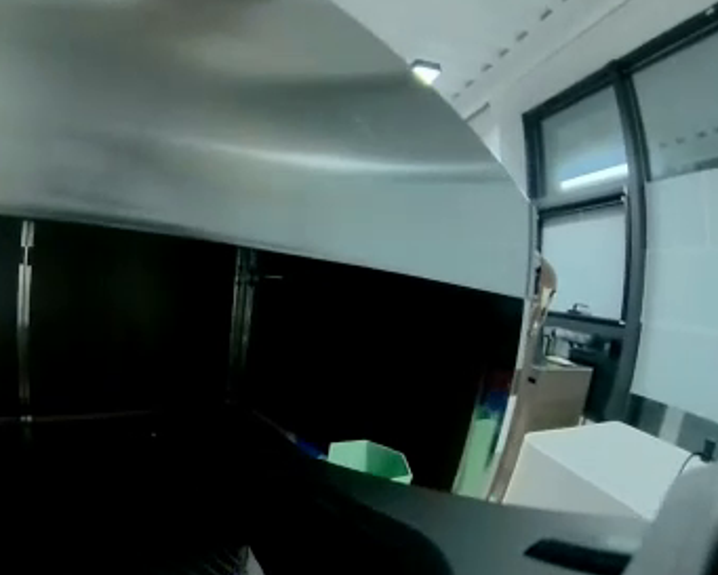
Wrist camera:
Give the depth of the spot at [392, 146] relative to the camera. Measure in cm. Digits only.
9.7
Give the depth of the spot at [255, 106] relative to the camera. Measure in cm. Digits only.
5.8
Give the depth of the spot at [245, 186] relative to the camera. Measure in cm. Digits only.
5.8
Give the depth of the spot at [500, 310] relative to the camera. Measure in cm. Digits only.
28.3
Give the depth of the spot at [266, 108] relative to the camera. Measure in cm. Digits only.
6.1
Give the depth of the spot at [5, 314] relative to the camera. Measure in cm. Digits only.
24.0
